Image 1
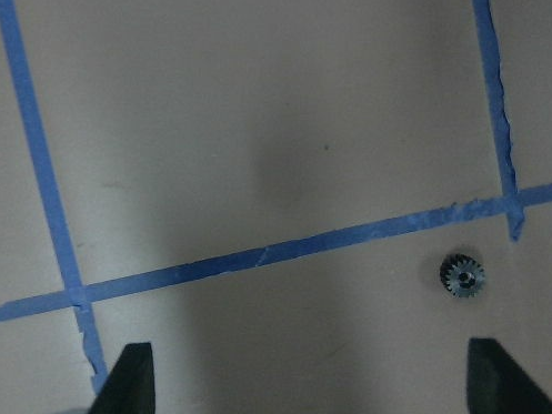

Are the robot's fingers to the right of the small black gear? No.
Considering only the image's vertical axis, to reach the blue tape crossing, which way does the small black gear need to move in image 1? Up.
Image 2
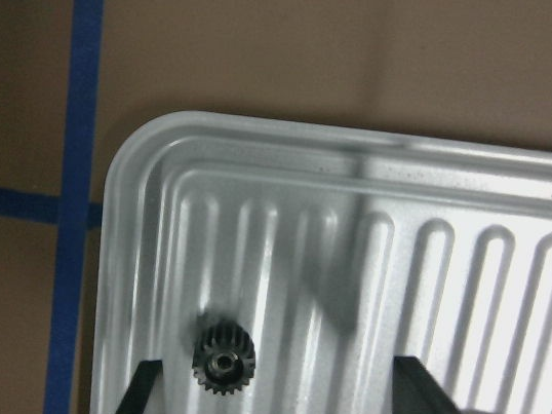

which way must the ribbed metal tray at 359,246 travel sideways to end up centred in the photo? Left.
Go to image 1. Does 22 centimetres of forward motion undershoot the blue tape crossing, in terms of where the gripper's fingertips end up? No.
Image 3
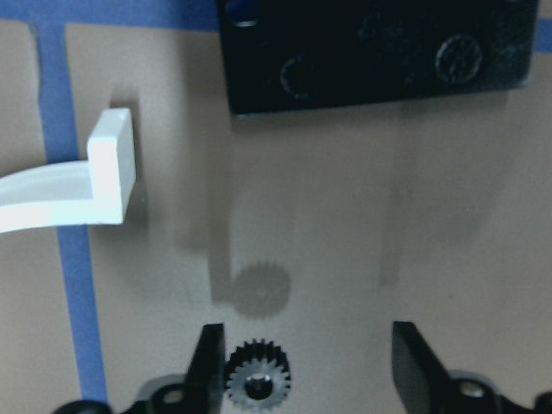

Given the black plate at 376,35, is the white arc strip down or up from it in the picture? Down.
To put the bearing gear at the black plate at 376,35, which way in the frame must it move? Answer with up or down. Up.
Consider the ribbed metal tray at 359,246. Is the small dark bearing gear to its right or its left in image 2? Left.
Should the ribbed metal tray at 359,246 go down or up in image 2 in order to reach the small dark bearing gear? Down.
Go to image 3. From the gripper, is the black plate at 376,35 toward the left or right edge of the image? Right.
